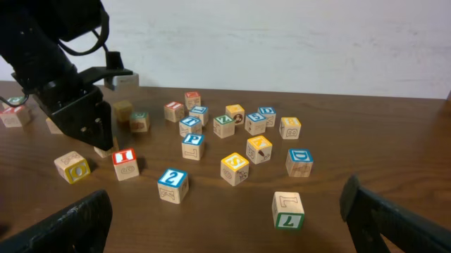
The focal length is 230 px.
A caption banner slides in from one edge of the photo. From which edge, bottom or top, must it come to cover the green-edged block @ (290, 220) before the yellow-faced cube @ (71, 164)? Format: JSON
=> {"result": "bottom"}
False or true: from the camera, it is false that the yellow-topped cube @ (234, 164) is right of the yellow-faced cube @ (71, 164)? Format: JSON
=> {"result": "false"}
Suppose a calibration error shifted a marker from the yellow-faced cube @ (71, 164) to the green-edged block @ (290, 220). In which direction is the shift, left or right? Format: JSON
=> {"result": "right"}
In a Cartesian frame with y pointing up over the image, would subtracting the y of the yellow-faced cube @ (71, 164) from the y of the green-edged block @ (290, 220) give a positive or negative number? Format: JSON
=> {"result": "negative"}
